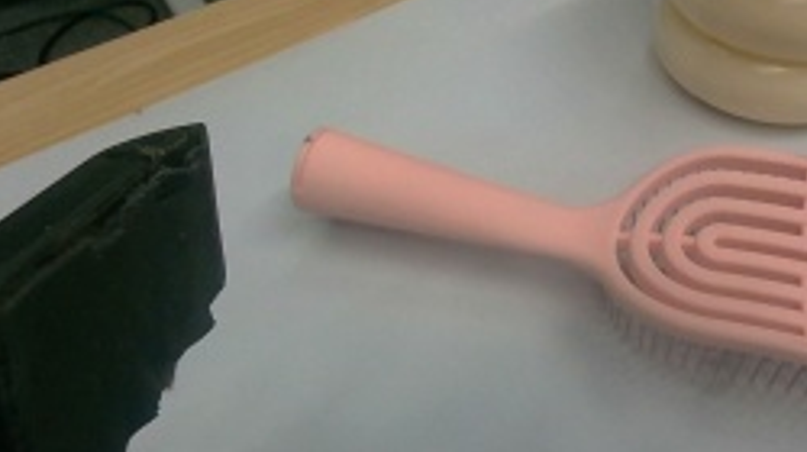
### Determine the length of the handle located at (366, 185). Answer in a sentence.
The true length of the handle located at (366, 185), not its pixel size, is 105 mm.

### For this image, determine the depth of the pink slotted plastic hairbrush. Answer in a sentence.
By my estimate, the pink slotted plastic hairbrush is 208 mm from the camera.

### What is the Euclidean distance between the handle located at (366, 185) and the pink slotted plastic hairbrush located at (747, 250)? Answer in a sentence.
In the real scene, the handle located at (366, 185) and the pink slotted plastic hairbrush located at (747, 250) are separated by 122 mm, point to point.

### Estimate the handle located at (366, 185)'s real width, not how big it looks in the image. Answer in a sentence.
The handle located at (366, 185) is roughly 21 mm across.

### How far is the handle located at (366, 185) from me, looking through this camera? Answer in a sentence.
The depth of the handle located at (366, 185) is 234 mm.

